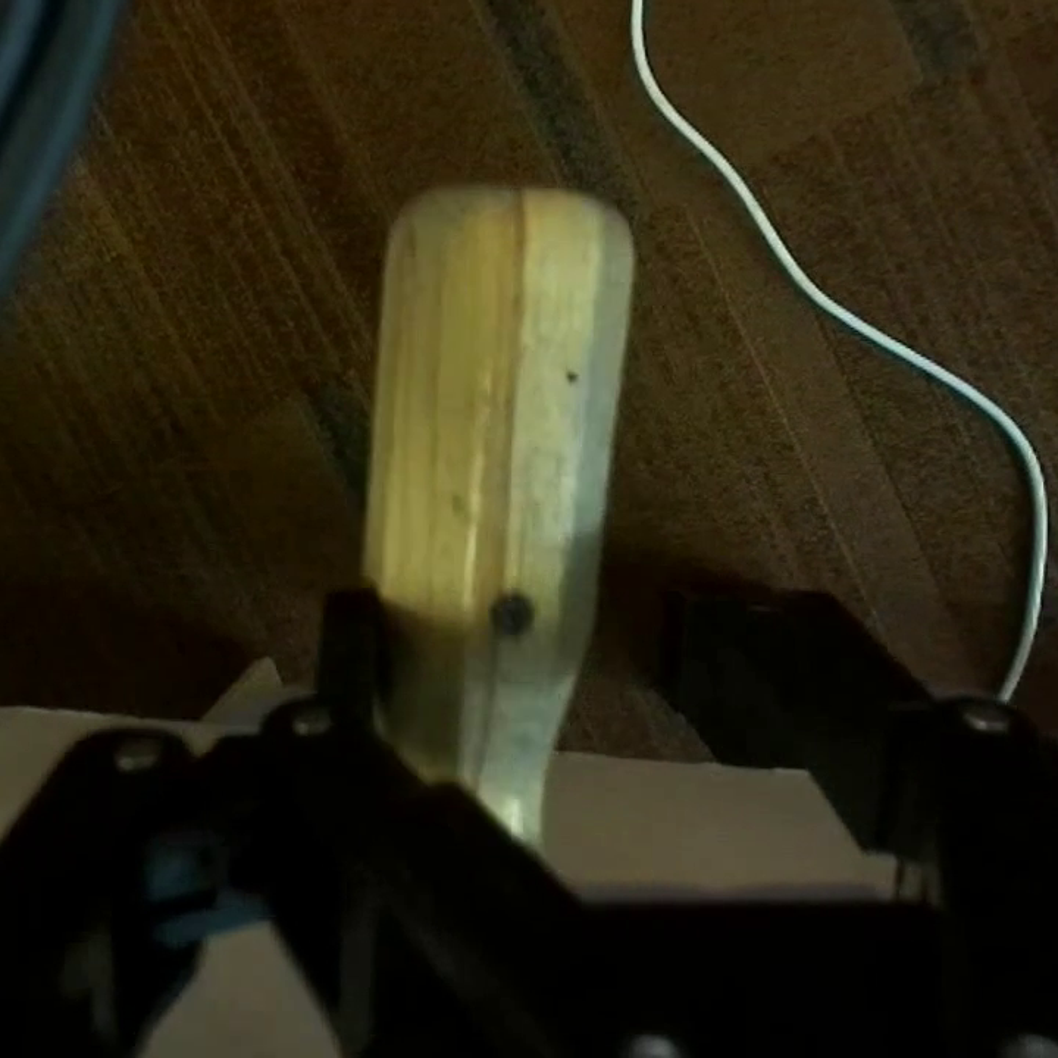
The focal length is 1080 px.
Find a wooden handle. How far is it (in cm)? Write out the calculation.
Pixel: (510, 259)
Edges: (368, 499), (602, 523)
Apparent span = sqrt((602 - 368)**2 + (523 - 499)**2) = 235 px
Actual span ~ 3.5 cm
Distance from the camera = focal length * actual span / apparent span = 1080 * 3.5 / 235 = 16.1 cm
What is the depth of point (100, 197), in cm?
99.6
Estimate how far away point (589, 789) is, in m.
0.41
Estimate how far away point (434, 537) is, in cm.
15.7
